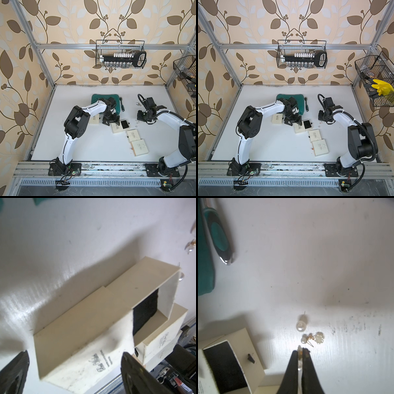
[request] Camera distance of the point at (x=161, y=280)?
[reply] 10.1 cm.
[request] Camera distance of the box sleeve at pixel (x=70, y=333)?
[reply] 8.3 cm.
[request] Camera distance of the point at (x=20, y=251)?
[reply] 5.5 cm.
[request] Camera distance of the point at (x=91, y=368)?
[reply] 9.6 cm.
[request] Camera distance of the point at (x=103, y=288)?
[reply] 10.4 cm.
